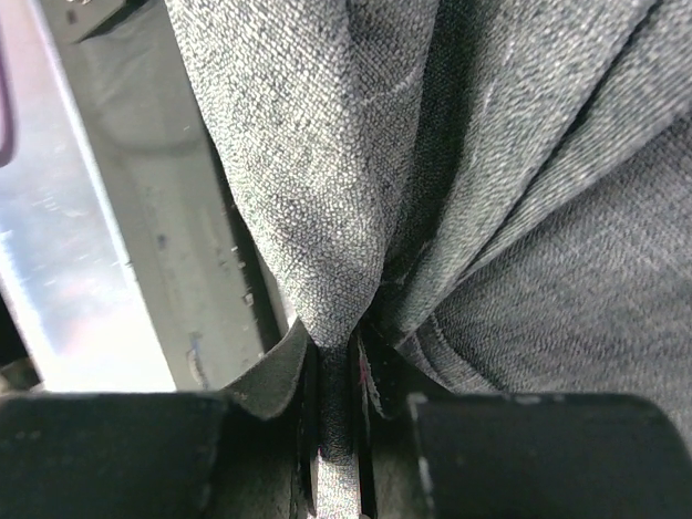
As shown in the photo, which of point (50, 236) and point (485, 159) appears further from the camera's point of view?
point (50, 236)

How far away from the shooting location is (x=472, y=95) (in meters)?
0.097

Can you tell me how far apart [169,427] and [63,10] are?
238 millimetres

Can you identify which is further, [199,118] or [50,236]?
[50,236]

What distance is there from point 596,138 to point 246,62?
0.067 m

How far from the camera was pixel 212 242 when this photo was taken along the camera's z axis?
204 millimetres

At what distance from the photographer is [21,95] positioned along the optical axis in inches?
11.54

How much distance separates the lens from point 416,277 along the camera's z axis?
113 millimetres

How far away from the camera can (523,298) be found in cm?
10.3

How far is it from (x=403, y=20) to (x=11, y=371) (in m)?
1.043

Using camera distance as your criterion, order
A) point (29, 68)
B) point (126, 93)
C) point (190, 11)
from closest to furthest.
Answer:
point (190, 11), point (126, 93), point (29, 68)

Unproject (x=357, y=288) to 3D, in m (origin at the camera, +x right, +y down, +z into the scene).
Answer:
(0.002, 0.007, 0.098)

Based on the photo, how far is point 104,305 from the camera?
33.1 centimetres

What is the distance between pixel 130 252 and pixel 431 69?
0.224m

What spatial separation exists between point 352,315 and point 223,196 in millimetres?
110

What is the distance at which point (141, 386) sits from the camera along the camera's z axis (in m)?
0.342

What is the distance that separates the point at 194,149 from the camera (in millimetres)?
187

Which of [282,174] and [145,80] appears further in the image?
[145,80]

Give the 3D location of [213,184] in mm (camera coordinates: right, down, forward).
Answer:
(-58, -33, 188)

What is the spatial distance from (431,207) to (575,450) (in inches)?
3.42

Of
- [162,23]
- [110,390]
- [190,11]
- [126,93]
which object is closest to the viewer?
[190,11]

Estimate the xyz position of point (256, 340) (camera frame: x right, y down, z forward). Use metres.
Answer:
(-0.043, 0.039, 0.209)

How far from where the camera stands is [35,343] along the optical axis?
566 mm
